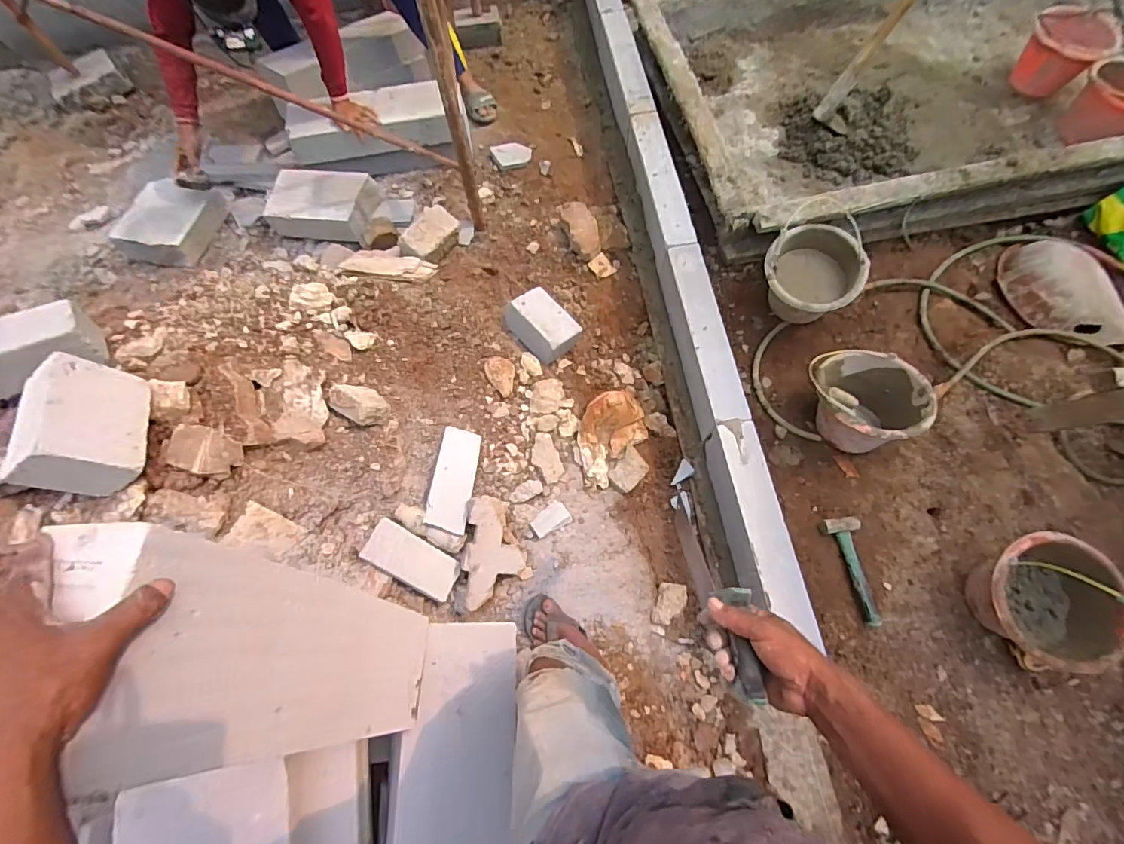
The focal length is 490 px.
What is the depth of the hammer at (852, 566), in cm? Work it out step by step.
Edges: (830, 518), (880, 626)
Real size across the line of sight ~ 32.8 cm
Apparent size = sqrt((880 - 830)**2 + (626 - 518)**2) = 119 px
Depth = focal length * real size / apparent size = 490 * 32.8 / 119 = 135.1 cm
